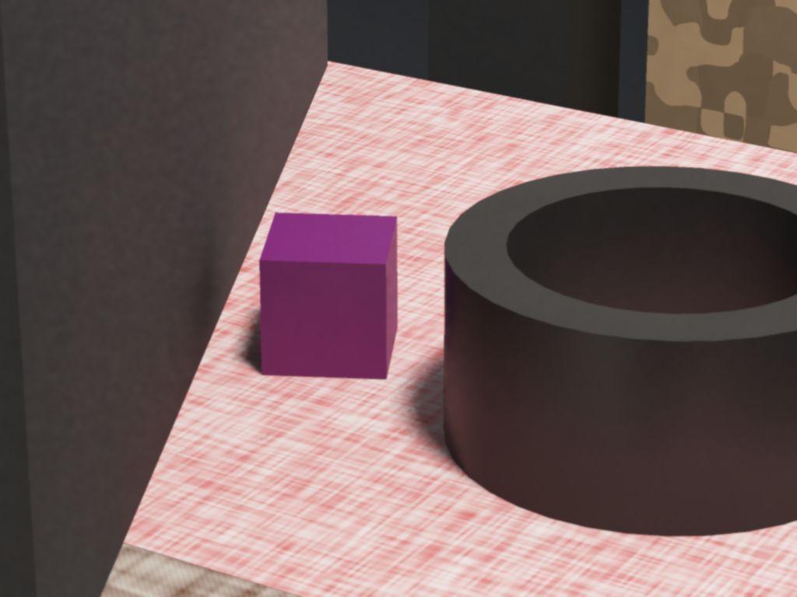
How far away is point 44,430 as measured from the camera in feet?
1.827

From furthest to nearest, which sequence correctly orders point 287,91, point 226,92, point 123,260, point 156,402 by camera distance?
point 287,91, point 226,92, point 156,402, point 123,260

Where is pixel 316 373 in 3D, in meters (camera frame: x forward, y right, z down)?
(0.715, -0.020, 0.019)

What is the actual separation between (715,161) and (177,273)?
0.734 ft

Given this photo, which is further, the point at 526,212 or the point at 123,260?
the point at 526,212

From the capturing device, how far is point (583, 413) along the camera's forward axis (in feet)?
2.076

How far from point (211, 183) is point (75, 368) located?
0.502 feet

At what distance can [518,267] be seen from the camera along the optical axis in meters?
0.688

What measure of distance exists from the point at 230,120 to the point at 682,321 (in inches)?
6.70

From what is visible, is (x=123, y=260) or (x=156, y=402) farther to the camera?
(x=156, y=402)

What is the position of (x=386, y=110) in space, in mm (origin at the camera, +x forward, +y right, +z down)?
(892, -4, -58)

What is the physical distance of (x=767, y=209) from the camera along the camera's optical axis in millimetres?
694

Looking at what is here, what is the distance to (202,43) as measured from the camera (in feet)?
2.318

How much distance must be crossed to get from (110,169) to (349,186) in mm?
233

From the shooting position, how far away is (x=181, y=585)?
62.1cm

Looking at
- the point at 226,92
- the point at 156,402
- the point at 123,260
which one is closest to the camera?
the point at 123,260

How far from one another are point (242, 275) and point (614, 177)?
11.8 centimetres

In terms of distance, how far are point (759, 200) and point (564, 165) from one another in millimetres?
160

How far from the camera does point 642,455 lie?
24.90 inches

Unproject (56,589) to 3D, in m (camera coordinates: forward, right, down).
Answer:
(0.573, -0.068, 0.058)

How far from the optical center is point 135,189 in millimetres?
634

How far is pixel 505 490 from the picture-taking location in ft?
2.147
